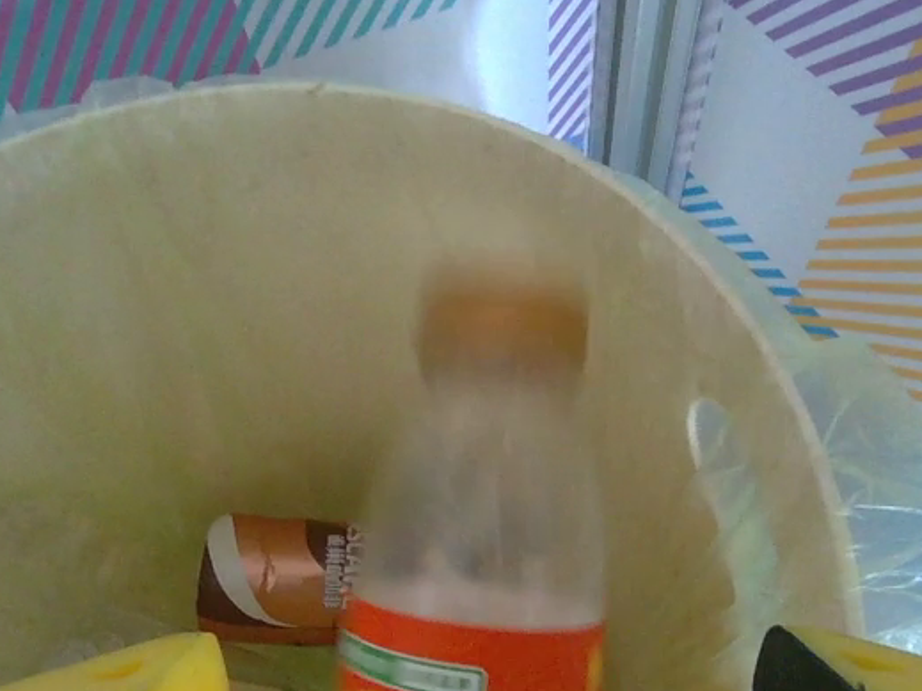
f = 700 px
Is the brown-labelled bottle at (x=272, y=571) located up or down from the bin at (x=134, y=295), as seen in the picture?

Down

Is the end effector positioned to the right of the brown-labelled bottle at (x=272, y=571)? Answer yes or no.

Yes

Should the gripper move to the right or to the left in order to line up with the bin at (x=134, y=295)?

Left

